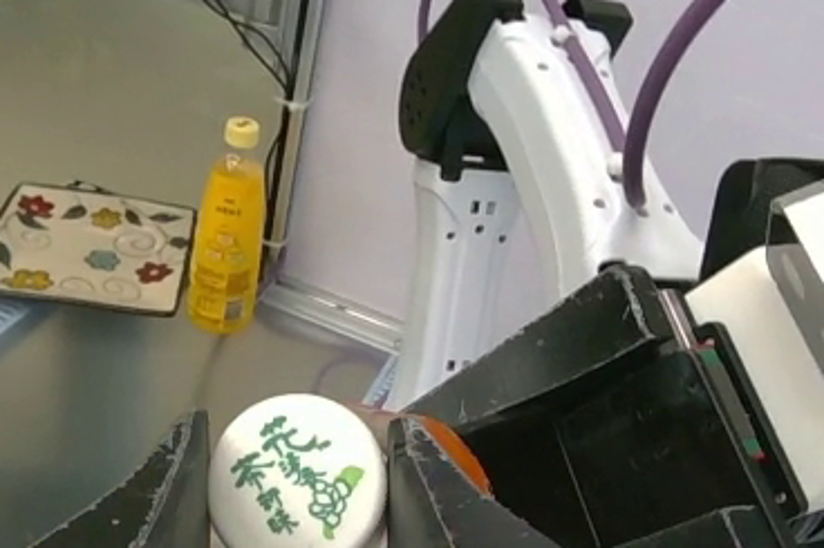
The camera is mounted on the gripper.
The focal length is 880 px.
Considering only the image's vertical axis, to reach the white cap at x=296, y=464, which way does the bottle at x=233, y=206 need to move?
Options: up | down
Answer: down
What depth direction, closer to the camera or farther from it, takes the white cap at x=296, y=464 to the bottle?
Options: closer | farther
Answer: farther
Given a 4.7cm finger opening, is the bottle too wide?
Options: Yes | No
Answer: Yes
